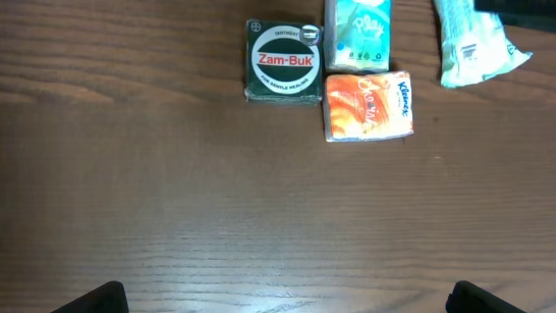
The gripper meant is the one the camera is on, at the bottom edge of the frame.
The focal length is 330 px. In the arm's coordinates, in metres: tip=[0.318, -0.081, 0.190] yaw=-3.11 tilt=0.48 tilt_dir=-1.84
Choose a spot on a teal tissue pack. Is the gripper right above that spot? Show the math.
Teal tissue pack: at (358, 18)
Spot straight below the gripper: (249, 221)
Offset right in the picture: about 0.084 m
Offset up in the picture: about 0.168 m
Picture right, in the arm's axes = (cos(yaw), sin(yaw)) = (cos(-3.11), sin(-3.11)) = (-1.000, -0.032)
Picture up, in the arm's axes = (-sin(yaw), cos(yaw)) = (0.032, -1.000)
Move = offset right * picture right + offset up * picture up = 0.084 * (-1.000, -0.032) + 0.168 * (0.032, -1.000) = (-0.079, -0.171) m
Goal = tip + move = (0.318, -0.081) + (-0.079, -0.171) = (0.239, -0.252) m
Distance to move = sqrt((-0.079)^2 + (-0.171)^2) = 0.188 m
Lined up (within 0.02 m)? 0.188 >= 0.02, so no
